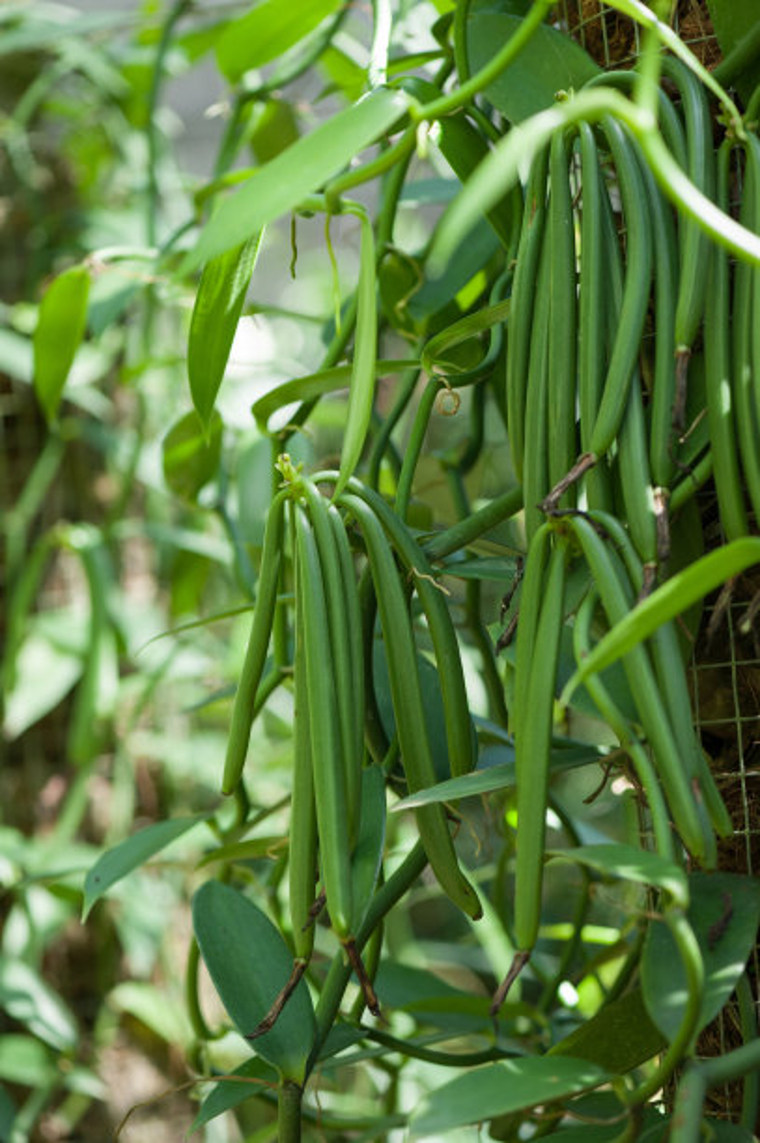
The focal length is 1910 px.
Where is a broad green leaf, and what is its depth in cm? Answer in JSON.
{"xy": [363, 361], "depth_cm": 72.3}
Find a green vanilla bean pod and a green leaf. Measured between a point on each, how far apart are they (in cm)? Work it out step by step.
Green vanilla bean pod: pixel (325, 733), depth ≈ 72.1 cm
Green leaf: pixel (297, 172), depth ≈ 65.8 cm
Gap across the image ≈ 19.9 cm
Depth gap = 72.1 - 65.8 = 6.3 cm
Distance = √(gap across the image² + depth gap²) = √(19.9² + 6.3²) = 20.9 cm
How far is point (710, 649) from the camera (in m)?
0.815
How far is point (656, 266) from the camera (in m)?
0.740
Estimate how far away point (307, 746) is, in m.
0.740
